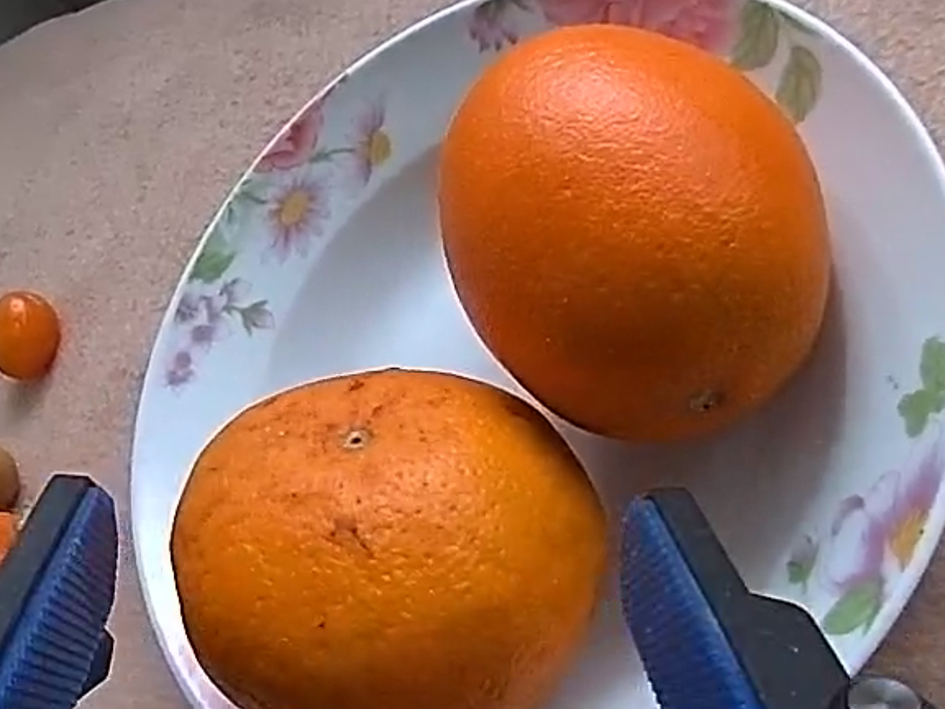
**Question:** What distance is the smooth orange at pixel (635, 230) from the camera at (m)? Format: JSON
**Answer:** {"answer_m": 0.141}

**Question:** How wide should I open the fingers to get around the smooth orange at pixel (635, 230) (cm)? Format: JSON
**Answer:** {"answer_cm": 6.3}

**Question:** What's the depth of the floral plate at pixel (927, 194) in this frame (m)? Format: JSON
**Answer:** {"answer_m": 0.146}

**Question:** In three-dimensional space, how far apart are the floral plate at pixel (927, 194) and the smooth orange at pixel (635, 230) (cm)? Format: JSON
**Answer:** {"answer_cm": 5.4}

